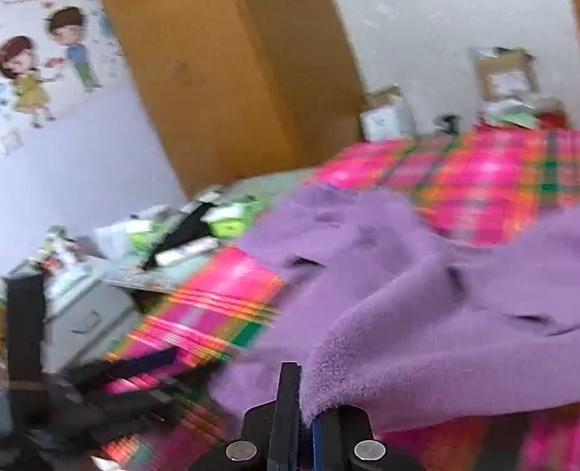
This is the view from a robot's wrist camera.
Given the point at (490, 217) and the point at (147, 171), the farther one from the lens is the point at (147, 171).
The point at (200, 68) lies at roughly 1.35 m from the camera.
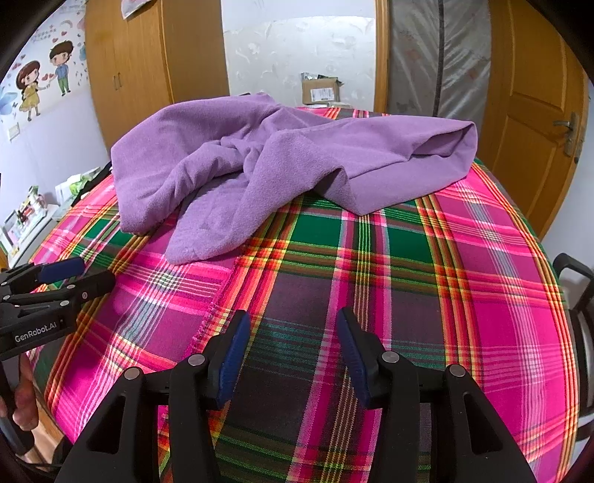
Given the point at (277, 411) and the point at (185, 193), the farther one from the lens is the point at (185, 193).
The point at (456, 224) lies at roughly 0.18 m from the camera.
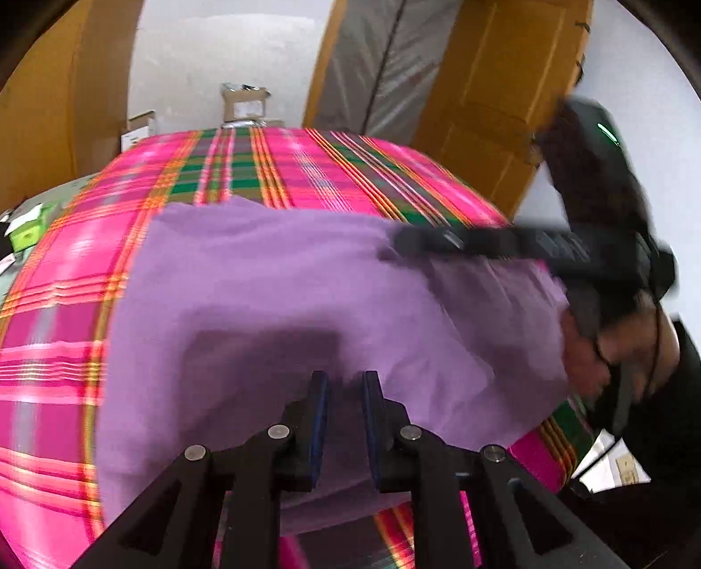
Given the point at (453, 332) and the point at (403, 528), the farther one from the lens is the point at (453, 332).
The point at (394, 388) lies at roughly 0.13 m from the camera.
